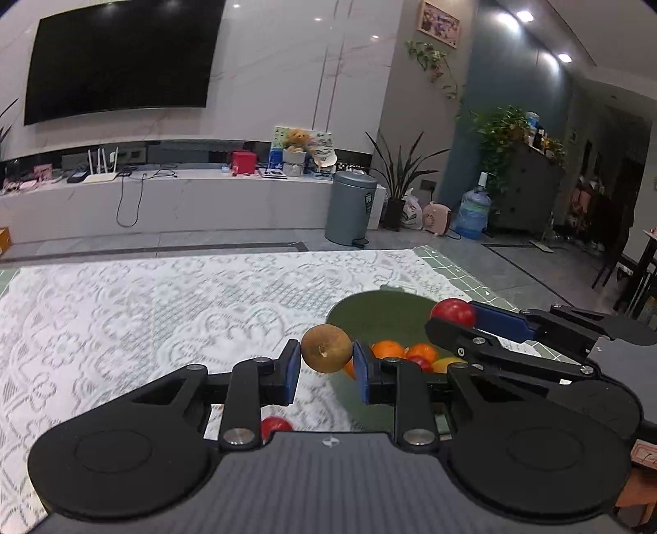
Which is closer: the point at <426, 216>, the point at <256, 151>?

point at <256, 151>

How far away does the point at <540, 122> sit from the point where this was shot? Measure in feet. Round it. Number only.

8

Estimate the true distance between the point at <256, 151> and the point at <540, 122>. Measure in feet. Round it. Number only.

10

